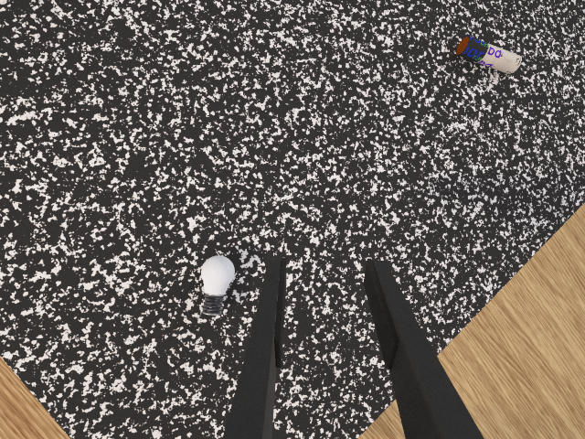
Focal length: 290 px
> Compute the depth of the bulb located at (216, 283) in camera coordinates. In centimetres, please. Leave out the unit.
17.2
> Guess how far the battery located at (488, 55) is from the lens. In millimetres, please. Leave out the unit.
233
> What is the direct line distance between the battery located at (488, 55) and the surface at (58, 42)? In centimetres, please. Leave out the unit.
30.6
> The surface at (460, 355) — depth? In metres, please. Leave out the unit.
1.132
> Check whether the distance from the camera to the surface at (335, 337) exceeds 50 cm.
No
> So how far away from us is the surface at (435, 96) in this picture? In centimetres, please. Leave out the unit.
23.5
